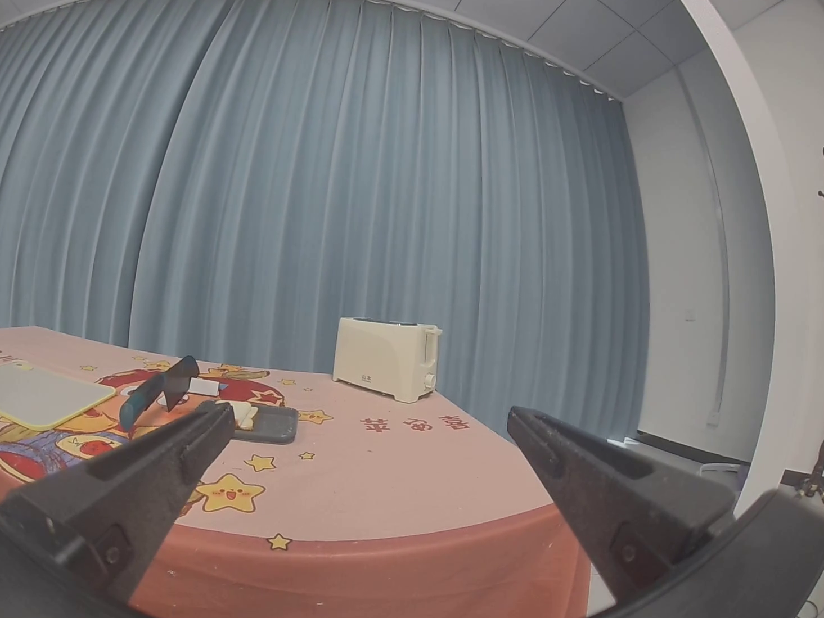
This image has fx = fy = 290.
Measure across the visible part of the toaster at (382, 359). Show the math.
Actual size ≈ 24.0 cm
Endpoints: (335, 354), (437, 365)
Apparent size = √((437 - 335)² + (365 - 354)²) = 103 px
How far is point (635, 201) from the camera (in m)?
1.77
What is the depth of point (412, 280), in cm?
135.6
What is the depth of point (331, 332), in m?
1.24
